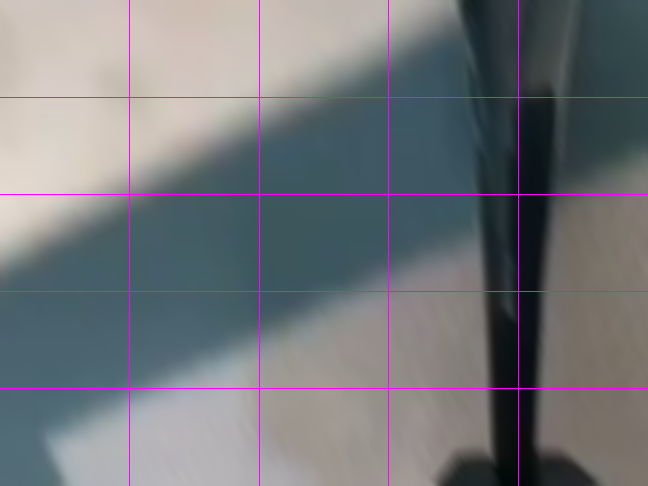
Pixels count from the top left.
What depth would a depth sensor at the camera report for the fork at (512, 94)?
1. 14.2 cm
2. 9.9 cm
2

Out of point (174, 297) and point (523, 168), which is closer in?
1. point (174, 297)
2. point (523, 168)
2

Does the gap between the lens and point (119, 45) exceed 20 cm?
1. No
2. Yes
1

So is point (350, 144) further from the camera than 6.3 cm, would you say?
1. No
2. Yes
2

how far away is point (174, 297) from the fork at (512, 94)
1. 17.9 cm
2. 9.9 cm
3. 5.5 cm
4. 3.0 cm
3

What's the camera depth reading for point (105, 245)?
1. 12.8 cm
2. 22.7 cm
1

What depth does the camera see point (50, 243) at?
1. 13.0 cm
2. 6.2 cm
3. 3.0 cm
1

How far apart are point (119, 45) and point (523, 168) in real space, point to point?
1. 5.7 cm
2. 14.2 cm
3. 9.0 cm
1

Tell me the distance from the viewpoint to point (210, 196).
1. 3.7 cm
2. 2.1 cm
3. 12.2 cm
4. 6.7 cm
3

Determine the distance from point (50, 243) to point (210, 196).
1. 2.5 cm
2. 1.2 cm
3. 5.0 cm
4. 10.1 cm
1

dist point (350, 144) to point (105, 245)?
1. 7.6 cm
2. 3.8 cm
2

